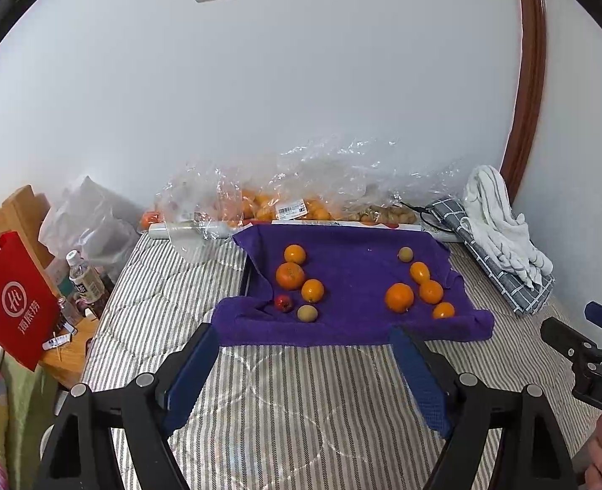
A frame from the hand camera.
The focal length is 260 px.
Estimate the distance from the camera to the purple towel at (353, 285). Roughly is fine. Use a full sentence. The distance between the lens and the purple towel at (353, 285) is 15 inches.
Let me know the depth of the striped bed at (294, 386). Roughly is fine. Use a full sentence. The striped bed at (294, 386) has a depth from the camera of 10 inches.
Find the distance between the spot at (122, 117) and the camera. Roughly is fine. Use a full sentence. The distance from the camera to the spot at (122, 117) comes out to 17 inches.
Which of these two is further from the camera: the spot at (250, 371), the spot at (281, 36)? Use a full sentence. For the spot at (250, 371) versus the spot at (281, 36), the deeper object is the spot at (281, 36).
